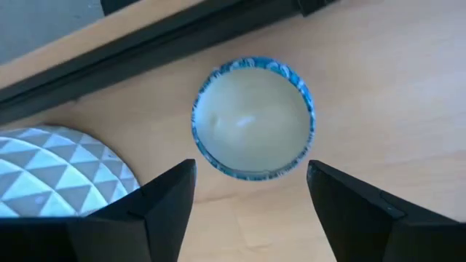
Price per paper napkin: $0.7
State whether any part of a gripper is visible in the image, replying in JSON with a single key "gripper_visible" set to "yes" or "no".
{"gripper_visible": "yes"}
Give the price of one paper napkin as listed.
$0.7 per napkin
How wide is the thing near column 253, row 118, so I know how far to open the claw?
around 5.9 cm
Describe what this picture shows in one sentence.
Two dark gripper fingers hover above a light wooden surface holding a round white dish with a blue patterned rim, with a blue-and-white diamond-patterned item at the left and a long dark bar along the top left.
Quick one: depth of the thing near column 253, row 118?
around 11.7 cm
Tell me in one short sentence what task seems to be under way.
A gripper seems to be reaching toward dishware on a table, perhaps to pick it up or place something.
